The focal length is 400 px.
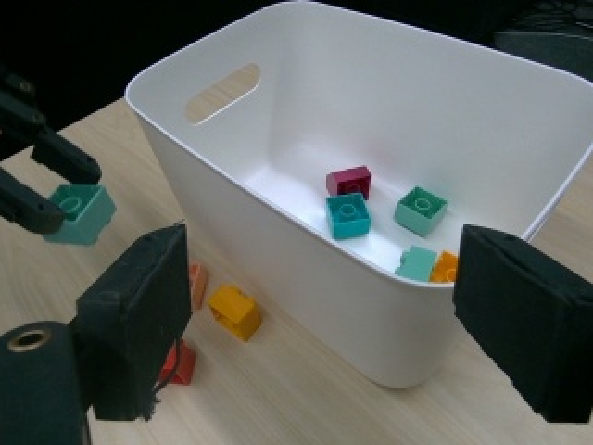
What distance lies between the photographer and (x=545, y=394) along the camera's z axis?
6.7 cm

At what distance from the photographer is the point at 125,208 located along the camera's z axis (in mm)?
402

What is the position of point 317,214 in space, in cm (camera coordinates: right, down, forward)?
(1.9, -0.8, 37.0)

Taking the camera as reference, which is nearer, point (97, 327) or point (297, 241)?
point (97, 327)

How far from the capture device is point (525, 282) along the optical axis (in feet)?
0.234

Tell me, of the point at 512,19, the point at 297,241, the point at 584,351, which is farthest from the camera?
the point at 512,19

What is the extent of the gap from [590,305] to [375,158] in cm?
33.2

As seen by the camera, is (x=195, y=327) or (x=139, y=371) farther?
(x=195, y=327)

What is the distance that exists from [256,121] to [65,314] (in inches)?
9.33

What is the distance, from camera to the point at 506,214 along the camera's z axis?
30.6cm

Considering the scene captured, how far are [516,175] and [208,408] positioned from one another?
0.268 meters

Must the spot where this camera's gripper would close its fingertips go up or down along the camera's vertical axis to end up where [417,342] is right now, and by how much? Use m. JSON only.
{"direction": "down", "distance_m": 0.052}

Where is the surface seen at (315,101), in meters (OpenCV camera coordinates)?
(0.018, -0.116, 0.384)

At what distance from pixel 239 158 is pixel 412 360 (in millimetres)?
249

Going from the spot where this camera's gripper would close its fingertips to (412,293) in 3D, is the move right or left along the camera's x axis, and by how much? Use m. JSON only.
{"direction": "right", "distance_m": 0.040}

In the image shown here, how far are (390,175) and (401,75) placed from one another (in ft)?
0.319

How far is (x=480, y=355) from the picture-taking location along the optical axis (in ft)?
0.922

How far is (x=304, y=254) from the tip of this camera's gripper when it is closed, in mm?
87

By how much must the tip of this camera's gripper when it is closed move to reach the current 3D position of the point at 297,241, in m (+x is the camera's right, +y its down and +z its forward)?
(-0.006, 0.003, 0.081)

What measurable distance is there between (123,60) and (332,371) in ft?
2.501

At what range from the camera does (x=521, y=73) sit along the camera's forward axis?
248 millimetres

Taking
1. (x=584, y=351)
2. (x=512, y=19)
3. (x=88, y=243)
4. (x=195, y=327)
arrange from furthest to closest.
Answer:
(x=512, y=19) → (x=195, y=327) → (x=88, y=243) → (x=584, y=351)

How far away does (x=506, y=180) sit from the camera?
11.59 inches

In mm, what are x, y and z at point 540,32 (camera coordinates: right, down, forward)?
(1047, -818, 1745)

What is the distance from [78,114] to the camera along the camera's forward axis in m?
0.789

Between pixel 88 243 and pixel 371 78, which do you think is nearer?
pixel 88 243

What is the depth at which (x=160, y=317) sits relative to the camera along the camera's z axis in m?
0.079
